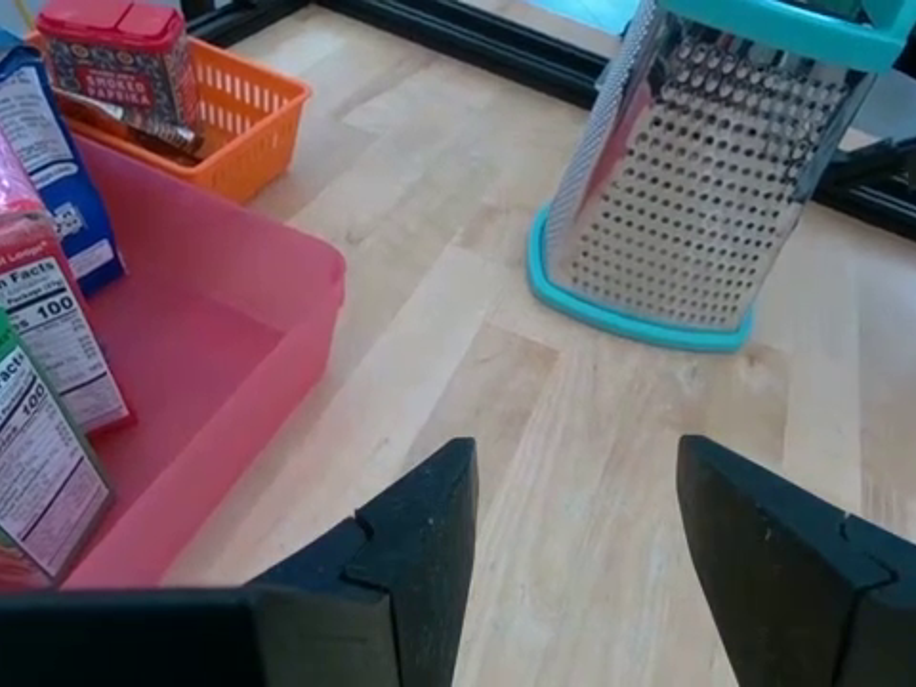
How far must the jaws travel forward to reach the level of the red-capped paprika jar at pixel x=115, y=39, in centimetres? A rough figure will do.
26cm
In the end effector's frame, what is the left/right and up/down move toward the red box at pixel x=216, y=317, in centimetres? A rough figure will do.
17cm to the left, then 4cm down
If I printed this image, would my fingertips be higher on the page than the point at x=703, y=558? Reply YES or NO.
YES
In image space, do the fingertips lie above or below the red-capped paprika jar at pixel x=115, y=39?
below
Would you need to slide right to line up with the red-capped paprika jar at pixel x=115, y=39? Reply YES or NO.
NO
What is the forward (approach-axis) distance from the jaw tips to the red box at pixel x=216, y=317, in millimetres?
215mm
